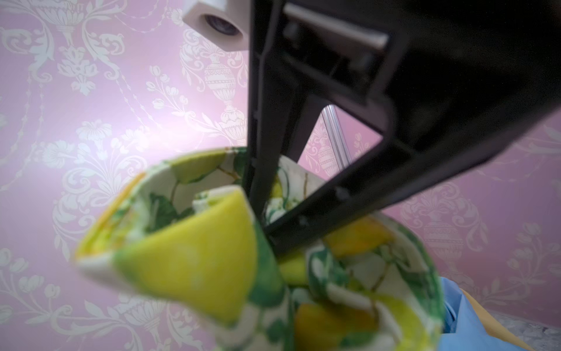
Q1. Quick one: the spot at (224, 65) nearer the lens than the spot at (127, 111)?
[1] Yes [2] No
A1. [2] No

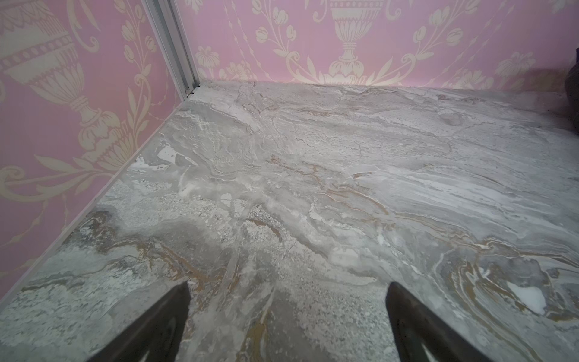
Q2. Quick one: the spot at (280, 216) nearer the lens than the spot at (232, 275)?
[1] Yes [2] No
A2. [2] No

